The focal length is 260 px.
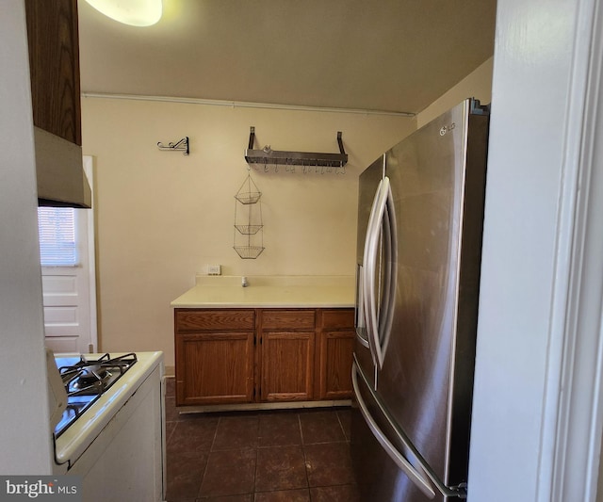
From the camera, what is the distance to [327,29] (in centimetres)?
154

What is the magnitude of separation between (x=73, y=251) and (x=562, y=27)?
10.4 feet

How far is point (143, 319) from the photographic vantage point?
2.42 metres

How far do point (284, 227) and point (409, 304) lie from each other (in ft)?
5.91

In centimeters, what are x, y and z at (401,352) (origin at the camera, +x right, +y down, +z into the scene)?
(35, 35, 88)

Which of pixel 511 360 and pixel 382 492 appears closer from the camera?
pixel 511 360

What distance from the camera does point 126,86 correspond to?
85.7 inches

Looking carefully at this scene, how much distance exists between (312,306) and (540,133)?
1.62 m

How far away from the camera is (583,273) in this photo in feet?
1.31

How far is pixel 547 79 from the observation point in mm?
443

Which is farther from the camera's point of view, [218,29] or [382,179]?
[218,29]

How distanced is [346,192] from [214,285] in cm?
157

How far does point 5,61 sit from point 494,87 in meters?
0.88

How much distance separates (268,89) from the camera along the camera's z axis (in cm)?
220

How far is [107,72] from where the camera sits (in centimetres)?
200

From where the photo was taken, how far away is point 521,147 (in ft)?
1.66

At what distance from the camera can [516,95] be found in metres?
0.51

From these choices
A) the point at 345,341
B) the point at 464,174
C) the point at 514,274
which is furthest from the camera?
the point at 345,341

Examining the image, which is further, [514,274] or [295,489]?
[295,489]

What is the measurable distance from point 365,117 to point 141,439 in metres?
2.84

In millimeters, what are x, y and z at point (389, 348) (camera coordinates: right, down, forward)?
(330, 363, 959)

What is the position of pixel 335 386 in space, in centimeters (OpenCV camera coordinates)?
(26, 103, 195)

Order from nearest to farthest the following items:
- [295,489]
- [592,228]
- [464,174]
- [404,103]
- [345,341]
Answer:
1. [592,228]
2. [464,174]
3. [295,489]
4. [345,341]
5. [404,103]
